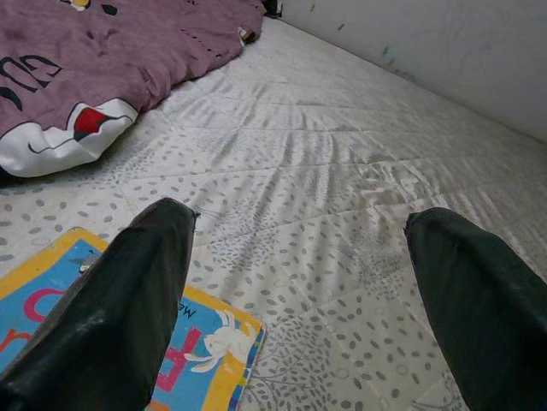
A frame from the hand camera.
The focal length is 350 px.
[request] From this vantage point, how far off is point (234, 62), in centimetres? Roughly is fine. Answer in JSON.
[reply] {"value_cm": 70}
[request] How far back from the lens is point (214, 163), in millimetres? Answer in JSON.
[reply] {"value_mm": 400}
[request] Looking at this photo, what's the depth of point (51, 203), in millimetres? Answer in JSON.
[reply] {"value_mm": 273}
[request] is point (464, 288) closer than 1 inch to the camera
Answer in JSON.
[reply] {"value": false}
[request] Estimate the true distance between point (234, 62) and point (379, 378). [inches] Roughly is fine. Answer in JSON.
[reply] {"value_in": 25}
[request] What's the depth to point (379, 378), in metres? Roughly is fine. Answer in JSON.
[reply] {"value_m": 0.26}
